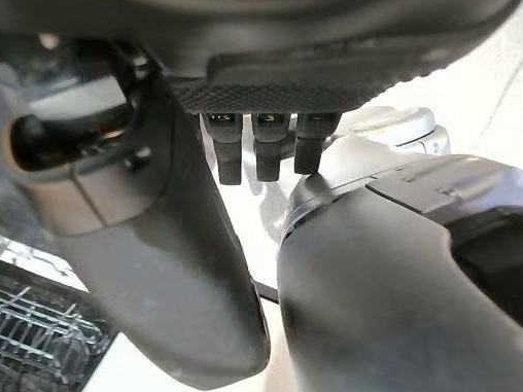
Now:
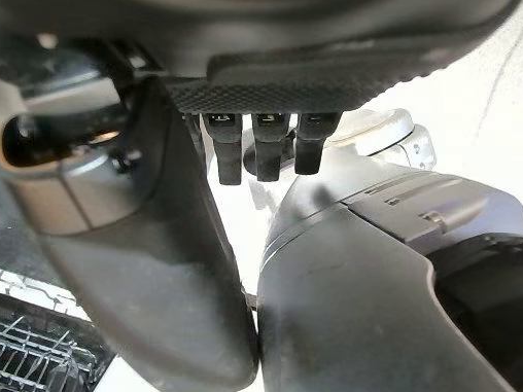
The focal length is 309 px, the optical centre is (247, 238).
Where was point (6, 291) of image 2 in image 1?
[13, 261]
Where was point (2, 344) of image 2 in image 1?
[7, 313]
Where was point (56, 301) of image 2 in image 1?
[63, 274]
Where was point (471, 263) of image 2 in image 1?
on the gripper
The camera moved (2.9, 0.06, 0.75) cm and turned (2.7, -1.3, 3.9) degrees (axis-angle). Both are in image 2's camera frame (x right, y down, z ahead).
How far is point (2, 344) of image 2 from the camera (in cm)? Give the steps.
Same point in image 1: (7, 313)
Lens distortion: small
With the camera's turn undone = (7, 313) rotated by (-2.7, 1.3, -3.9) degrees = (21, 343)
Disparity in x = 21 - 2 = 19 px
Pixels from centre = 21 - 247 = -226 px
Depth = (focal length * move right - pixels from centre * move ahead) / disparity = (309 * 2.9 - (-226) * 0.75) / 19 = (896.1 - (-169.5)) / 19 = 1065.6 / 19 = 56.1 cm
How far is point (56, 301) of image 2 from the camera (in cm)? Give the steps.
Same point in image 1: (63, 274)
Lens distortion: small
With the camera's turn undone = (63, 274) rotated by (-2.7, 1.3, -3.9) degrees = (74, 300)
Disparity in x = 74 - 56 = 18 px
Pixels from centre = 74 - 247 = -173 px
Depth = (focal length * move right - pixels from centre * move ahead) / disparity = (309 * 2.9 - (-173) * 0.75) / 18 = (896.1 - (-129.75)) / 18 = 1025.85 / 18 = 57.0 cm
